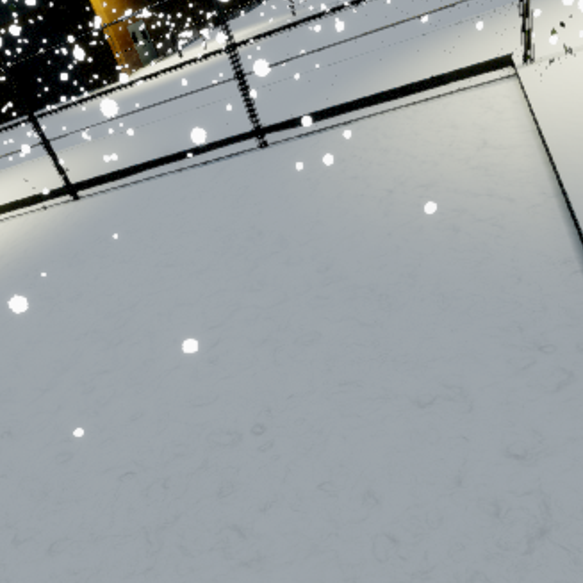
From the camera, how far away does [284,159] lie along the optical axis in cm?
1151

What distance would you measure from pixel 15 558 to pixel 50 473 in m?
0.94

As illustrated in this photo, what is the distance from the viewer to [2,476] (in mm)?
5215

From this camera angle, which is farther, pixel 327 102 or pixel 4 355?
pixel 327 102

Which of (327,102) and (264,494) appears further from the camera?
(327,102)

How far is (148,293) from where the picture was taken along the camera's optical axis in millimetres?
7987

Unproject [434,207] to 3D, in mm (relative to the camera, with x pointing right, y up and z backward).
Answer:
(1711, 944, -7194)

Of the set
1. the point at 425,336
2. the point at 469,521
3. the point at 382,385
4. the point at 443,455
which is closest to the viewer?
the point at 469,521

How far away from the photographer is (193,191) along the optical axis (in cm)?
1168

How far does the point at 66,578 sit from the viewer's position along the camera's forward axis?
3858 millimetres

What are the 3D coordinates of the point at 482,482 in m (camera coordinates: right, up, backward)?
(1.23, -1.24, -3.57)

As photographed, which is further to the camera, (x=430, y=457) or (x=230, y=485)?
(x=230, y=485)

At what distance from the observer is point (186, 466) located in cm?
454

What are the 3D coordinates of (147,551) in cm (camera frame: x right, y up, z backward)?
(-105, -189, -385)

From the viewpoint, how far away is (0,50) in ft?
129

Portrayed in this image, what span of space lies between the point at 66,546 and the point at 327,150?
28.3 ft

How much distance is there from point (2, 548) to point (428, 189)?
21.4 feet

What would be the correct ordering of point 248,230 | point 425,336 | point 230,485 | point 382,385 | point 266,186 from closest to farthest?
point 230,485 → point 382,385 → point 425,336 → point 248,230 → point 266,186

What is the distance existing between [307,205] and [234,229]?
1.18 m

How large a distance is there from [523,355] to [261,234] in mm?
4790

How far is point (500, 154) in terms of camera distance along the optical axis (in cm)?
828

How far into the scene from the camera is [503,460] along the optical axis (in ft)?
12.1

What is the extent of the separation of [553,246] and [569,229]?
13.9 inches
